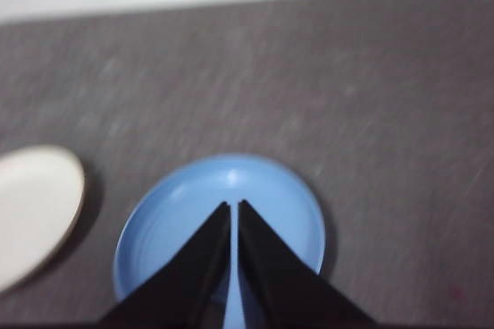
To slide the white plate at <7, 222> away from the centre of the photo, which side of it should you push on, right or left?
Right.
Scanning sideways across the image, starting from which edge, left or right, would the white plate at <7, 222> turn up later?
Right.
